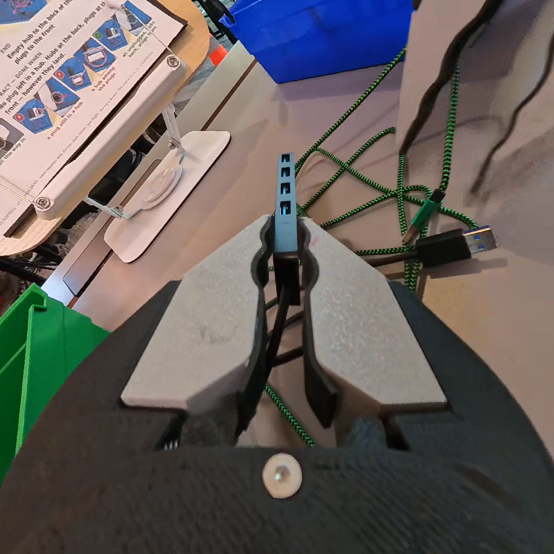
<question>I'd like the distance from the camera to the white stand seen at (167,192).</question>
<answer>45.0 cm</answer>
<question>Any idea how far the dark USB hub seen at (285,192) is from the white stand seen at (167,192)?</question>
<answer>32.9 cm</answer>
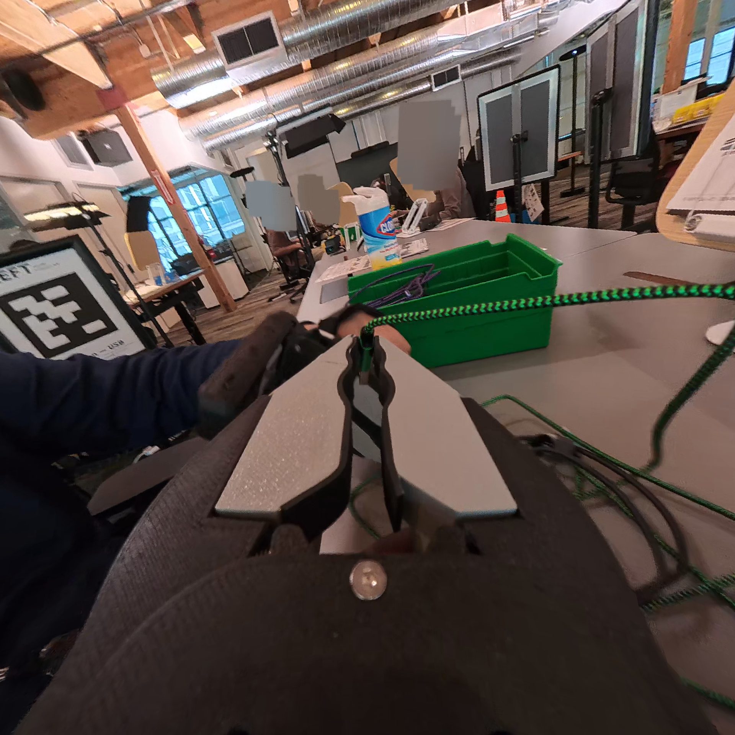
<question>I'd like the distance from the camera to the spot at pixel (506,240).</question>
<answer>49.7 cm</answer>
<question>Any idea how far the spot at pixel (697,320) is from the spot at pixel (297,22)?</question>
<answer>487.0 cm</answer>
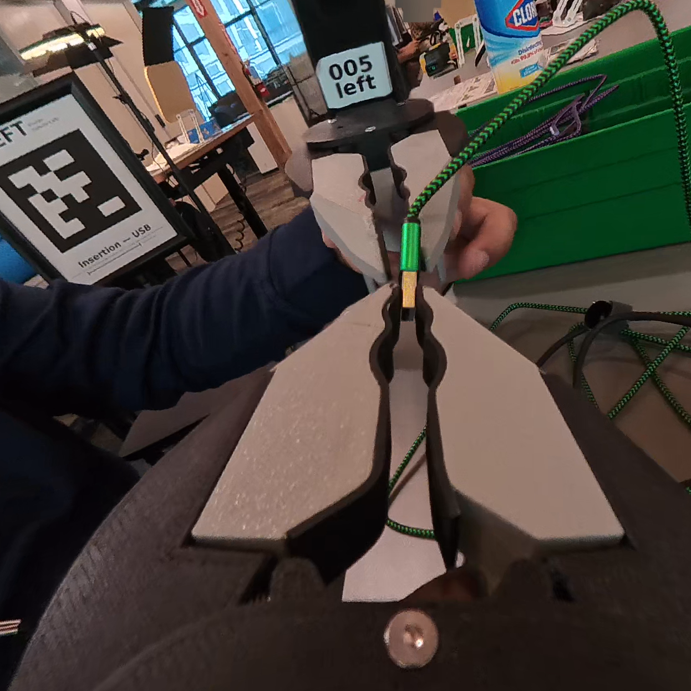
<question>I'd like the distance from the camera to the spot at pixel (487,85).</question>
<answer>104.5 cm</answer>
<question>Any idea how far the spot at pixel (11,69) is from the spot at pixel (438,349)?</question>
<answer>513.5 cm</answer>
